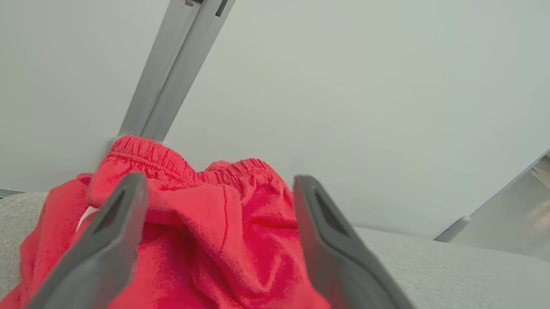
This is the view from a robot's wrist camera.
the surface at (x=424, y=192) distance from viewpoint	996 millimeters.
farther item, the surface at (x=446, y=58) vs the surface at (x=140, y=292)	The surface at (x=446, y=58).
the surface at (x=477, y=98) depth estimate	815 millimeters.
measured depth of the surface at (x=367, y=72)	668 millimeters.
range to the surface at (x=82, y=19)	438 millimeters.
